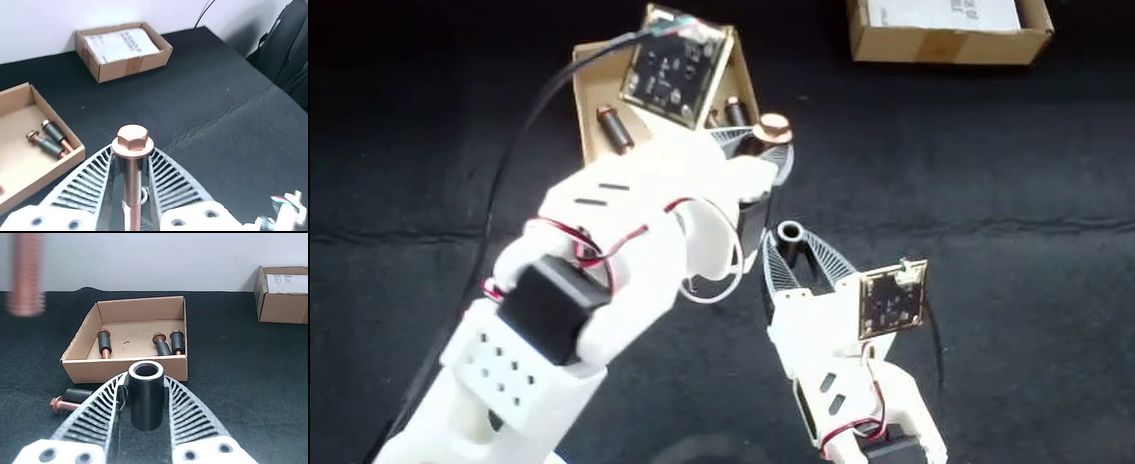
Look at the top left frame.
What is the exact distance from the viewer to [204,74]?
1.912 feet

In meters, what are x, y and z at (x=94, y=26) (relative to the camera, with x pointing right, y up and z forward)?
(-0.122, 0.190, 0.488)

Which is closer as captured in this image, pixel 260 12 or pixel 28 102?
pixel 28 102

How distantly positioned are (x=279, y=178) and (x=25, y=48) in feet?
1.891

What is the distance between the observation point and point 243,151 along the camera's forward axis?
46.4 centimetres

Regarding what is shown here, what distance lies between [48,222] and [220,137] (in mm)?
441

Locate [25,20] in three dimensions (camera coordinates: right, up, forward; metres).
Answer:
(-0.222, 0.165, 0.394)

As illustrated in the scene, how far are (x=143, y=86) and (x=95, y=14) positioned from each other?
18.3 cm

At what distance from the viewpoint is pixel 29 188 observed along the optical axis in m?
0.277

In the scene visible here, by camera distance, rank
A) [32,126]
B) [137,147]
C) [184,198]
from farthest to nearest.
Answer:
[32,126], [137,147], [184,198]

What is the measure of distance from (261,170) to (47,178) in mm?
399

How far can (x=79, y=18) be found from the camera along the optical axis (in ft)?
1.487

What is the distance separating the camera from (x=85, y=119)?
1.253 feet

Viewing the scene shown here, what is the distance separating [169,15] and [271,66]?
47.9cm

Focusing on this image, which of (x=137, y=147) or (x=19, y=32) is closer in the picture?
(x=137, y=147)

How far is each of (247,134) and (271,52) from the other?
483 millimetres

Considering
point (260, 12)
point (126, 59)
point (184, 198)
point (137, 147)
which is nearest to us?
point (184, 198)

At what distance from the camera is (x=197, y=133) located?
451mm

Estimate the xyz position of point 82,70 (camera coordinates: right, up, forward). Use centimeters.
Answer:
(-13.8, 8.5, 45.2)

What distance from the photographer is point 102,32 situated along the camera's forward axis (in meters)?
0.491

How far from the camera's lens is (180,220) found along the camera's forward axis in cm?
7.3

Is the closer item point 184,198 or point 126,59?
point 184,198

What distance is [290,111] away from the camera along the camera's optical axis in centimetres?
60.6
